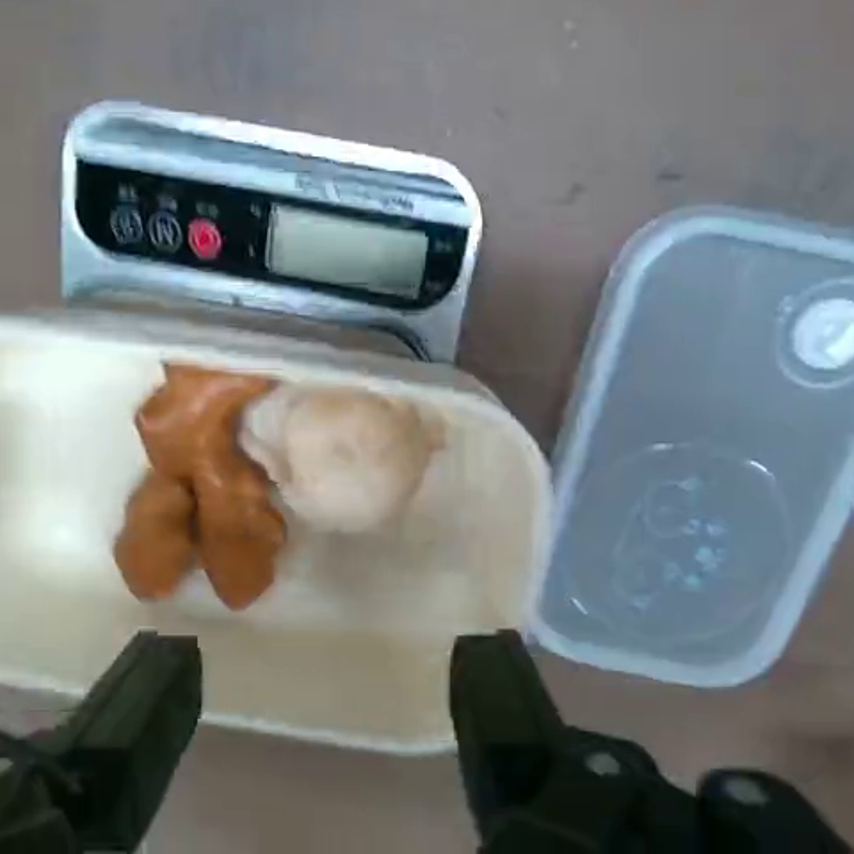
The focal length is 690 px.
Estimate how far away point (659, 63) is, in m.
0.225
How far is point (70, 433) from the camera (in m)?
0.259
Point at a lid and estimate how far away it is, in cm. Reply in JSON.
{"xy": [757, 346], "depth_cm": 25.2}
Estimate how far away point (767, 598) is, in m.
0.286
